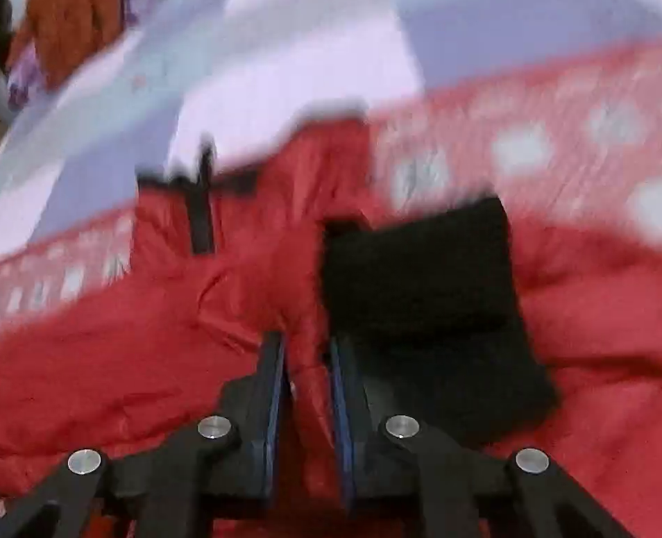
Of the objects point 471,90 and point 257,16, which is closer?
point 471,90

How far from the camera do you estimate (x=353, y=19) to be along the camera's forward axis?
481mm

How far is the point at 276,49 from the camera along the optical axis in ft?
1.698

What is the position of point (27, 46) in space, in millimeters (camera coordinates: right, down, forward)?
(-1101, -785, 1096)

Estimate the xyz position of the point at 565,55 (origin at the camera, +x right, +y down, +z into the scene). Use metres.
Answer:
(0.215, -0.185, 0.306)

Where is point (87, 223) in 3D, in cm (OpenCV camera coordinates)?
(-31.1, -5.4, 47.8)

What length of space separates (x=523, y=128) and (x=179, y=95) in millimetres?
490

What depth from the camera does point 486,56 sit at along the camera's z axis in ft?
1.132

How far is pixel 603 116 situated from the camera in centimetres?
25.8

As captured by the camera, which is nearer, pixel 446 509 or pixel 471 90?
pixel 446 509

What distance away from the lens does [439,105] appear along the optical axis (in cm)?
33.3

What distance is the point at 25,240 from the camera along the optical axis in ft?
1.814

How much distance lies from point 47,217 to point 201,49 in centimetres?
38.7

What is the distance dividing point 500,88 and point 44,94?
1482 mm

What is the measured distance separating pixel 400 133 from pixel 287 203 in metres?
0.133

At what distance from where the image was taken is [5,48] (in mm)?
1264

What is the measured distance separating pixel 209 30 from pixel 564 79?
0.655 meters

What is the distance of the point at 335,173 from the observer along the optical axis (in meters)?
0.260

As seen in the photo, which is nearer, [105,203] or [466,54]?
[466,54]

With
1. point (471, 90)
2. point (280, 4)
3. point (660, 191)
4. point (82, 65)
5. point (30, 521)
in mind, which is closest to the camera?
point (30, 521)

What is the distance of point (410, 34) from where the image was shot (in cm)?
41.3

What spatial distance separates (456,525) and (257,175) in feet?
0.813

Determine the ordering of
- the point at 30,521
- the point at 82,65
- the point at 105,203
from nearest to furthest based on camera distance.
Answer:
the point at 30,521, the point at 105,203, the point at 82,65
